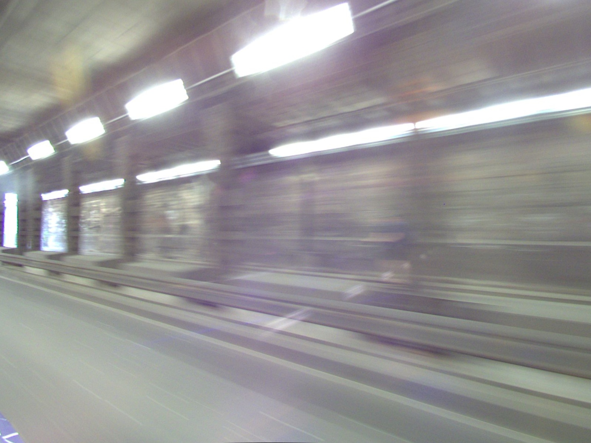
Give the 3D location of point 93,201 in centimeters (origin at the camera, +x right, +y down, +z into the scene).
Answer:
(-1337, -128, 2357)

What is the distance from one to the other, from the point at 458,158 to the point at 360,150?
9.10ft

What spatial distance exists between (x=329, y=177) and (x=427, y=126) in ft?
27.0

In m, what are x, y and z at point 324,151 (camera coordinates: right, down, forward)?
(0.94, -2.22, 12.14)

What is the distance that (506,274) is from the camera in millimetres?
9147

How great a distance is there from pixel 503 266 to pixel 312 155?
635 cm

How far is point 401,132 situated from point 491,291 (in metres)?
6.37

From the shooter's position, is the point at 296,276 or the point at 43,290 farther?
the point at 296,276

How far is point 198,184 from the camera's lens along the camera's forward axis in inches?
655

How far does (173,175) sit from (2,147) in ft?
21.8

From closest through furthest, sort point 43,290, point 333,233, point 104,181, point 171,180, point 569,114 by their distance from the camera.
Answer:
point 569,114, point 43,290, point 333,233, point 171,180, point 104,181

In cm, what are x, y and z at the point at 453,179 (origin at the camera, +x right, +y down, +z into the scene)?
(413, -108, 996)

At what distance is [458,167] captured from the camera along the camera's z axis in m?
9.88

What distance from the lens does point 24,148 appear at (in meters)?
13.0

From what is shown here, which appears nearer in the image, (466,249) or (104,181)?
(466,249)

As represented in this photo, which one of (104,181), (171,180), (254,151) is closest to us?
(254,151)

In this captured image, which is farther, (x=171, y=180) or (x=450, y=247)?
(x=171, y=180)

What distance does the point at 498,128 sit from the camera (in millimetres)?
9180

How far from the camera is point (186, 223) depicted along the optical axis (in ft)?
56.3

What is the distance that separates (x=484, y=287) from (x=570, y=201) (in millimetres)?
2614

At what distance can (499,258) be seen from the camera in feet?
30.2

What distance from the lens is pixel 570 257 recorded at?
8385 millimetres

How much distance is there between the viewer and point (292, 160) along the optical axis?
514 inches
